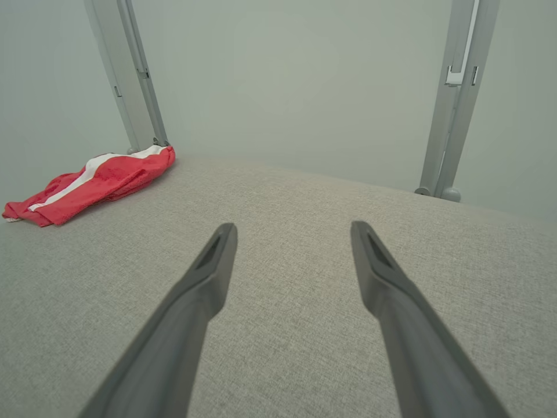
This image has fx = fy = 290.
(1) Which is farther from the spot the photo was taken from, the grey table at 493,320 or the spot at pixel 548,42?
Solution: The more distant is the spot at pixel 548,42.
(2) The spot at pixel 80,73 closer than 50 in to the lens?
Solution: Yep
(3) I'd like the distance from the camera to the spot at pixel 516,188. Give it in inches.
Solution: Maybe 22.9 in.
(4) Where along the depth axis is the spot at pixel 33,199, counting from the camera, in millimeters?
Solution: 454 mm, roughly.
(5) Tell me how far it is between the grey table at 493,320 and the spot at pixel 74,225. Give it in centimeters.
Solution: They're about 48.6 cm apart.
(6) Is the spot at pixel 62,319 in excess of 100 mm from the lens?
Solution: Yep
